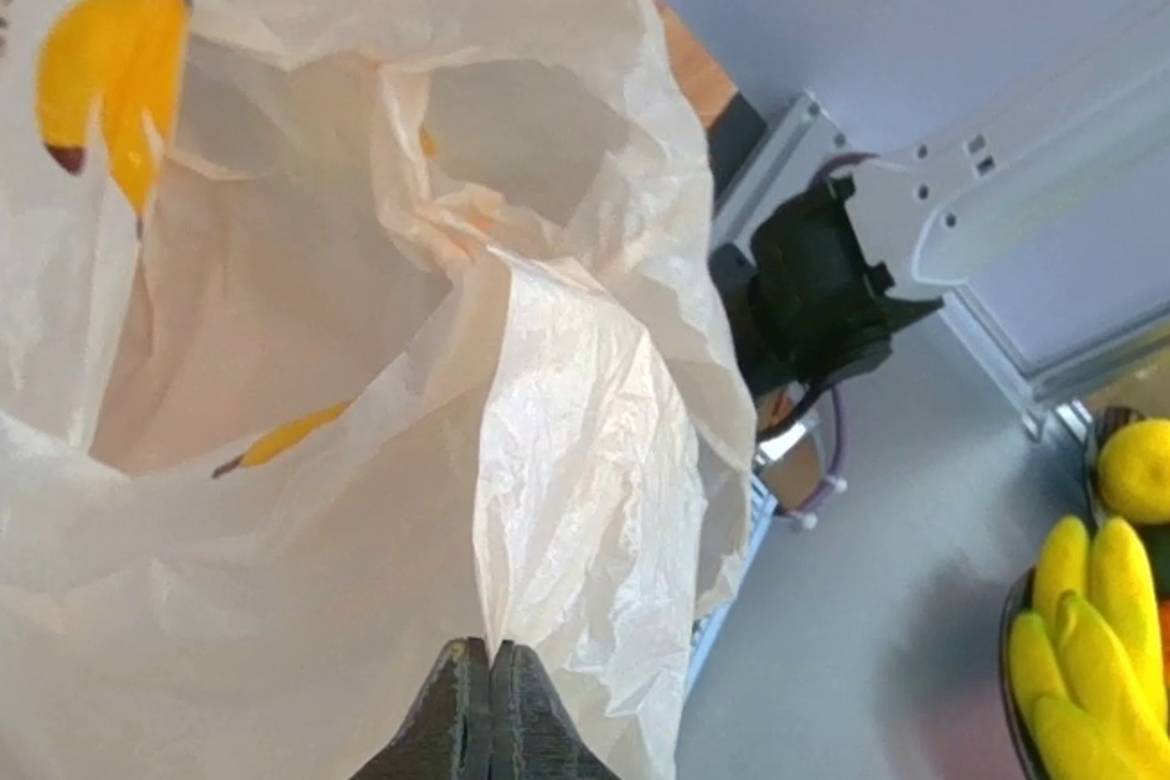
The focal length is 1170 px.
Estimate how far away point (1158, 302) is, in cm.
83.0
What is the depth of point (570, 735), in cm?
11.2
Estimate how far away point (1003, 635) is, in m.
0.74
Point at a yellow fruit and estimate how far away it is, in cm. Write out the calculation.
Location: (1154, 466)
Opposite edges: (1157, 419), (1157, 523)
Size in pixels = 523 − 419 = 104 px
Real size ≈ 7.7 cm
Distance = focal length × real size ÷ size in pixels = 1170 × 7.7 ÷ 104 = 86.6 cm
